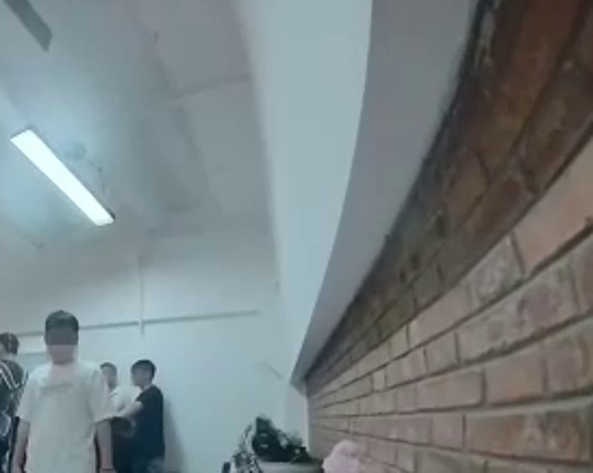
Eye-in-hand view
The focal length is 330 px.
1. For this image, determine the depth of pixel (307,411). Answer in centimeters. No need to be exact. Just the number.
274
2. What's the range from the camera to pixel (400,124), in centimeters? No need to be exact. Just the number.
44
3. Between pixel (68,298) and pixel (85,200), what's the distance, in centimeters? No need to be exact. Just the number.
154
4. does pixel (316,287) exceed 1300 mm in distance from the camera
nope
